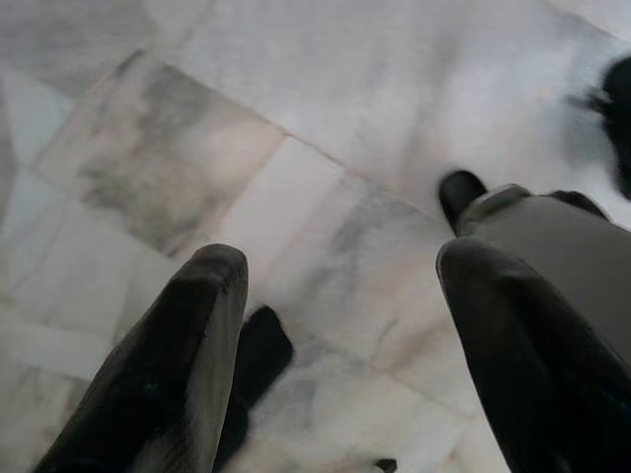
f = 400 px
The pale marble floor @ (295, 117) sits 637 millimeters from the camera.
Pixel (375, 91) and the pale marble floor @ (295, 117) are 130 millimeters apart.
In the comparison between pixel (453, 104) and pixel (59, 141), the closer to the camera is pixel (453, 104).
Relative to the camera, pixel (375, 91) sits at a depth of 604 millimeters.
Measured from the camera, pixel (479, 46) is 565 millimeters away.
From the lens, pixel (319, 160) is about 644 millimeters away.
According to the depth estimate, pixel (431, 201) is 623 millimeters from the camera.
